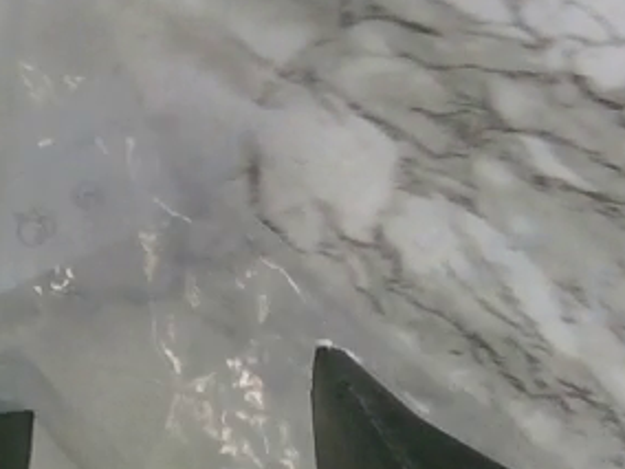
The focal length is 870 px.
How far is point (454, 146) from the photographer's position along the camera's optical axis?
0.781 feet

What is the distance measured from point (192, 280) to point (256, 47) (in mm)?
69

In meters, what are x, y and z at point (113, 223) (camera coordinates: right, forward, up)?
(-0.058, 0.247, 0.003)

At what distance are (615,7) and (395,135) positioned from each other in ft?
0.213

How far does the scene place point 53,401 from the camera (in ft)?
0.800

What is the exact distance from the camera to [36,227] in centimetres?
25.0

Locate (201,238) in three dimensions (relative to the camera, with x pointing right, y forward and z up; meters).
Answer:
(-0.032, 0.244, -0.001)

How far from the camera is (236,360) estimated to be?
0.784 ft

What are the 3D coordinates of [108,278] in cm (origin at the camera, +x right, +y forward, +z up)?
(-5.9, 24.6, -1.3)

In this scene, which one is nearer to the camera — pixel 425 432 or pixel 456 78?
pixel 425 432

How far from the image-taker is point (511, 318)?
0.232m

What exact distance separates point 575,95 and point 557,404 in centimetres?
8.0

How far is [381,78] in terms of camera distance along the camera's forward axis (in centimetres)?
24.2

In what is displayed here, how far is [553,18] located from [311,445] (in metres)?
0.131

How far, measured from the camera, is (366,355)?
0.771ft

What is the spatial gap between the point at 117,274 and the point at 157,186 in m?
0.028

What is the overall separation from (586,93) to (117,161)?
129 millimetres

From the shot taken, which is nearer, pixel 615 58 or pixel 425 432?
pixel 425 432

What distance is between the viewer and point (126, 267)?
24.5cm

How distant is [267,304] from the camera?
0.786 feet
